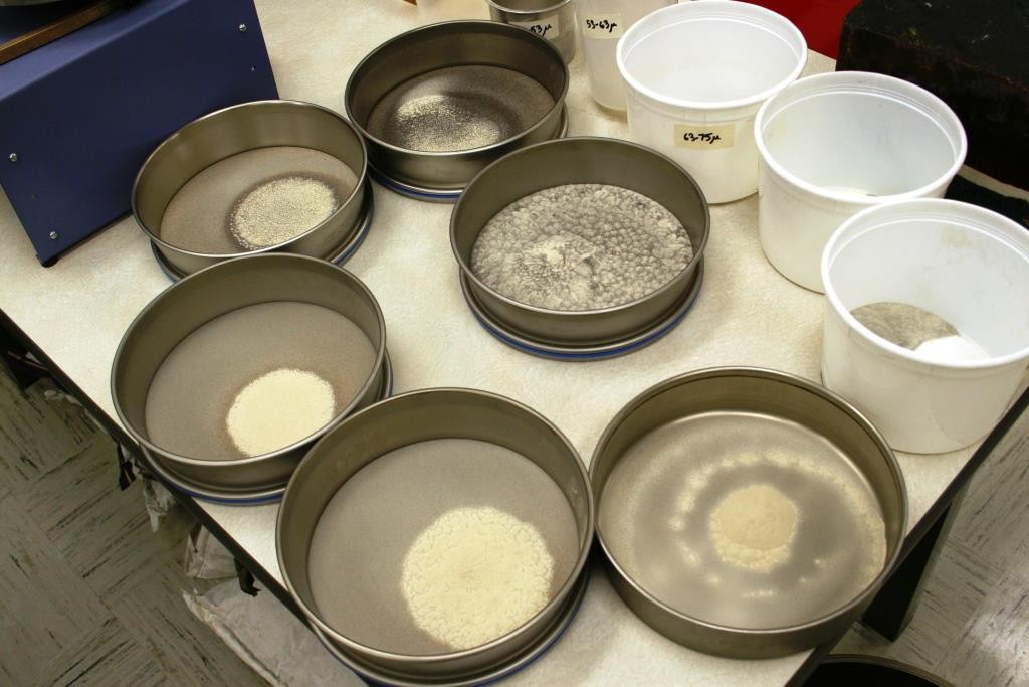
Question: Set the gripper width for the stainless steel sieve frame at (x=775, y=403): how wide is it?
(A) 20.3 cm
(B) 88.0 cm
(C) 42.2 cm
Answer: A

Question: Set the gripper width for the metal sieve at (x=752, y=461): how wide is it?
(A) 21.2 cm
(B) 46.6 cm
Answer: A

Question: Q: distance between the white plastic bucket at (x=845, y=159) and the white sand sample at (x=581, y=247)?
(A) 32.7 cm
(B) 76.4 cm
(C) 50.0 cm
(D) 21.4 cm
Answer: D

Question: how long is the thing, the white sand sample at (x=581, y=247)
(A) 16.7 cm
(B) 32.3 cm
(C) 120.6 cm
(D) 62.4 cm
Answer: A

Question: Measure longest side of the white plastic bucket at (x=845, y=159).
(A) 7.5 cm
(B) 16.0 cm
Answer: B

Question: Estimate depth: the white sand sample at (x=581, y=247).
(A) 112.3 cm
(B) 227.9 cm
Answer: A

